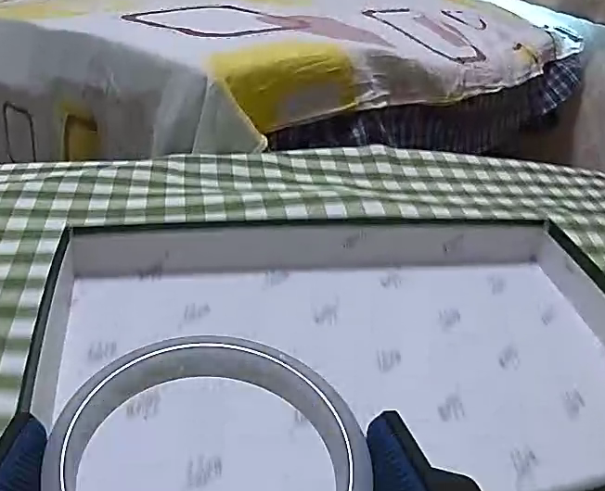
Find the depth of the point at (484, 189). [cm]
56.3 centimetres
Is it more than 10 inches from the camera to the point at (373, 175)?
yes
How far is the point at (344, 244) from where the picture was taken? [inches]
14.3 inches
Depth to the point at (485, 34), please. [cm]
124.8 centimetres
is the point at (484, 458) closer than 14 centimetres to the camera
no
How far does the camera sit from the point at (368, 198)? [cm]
43.5 centimetres
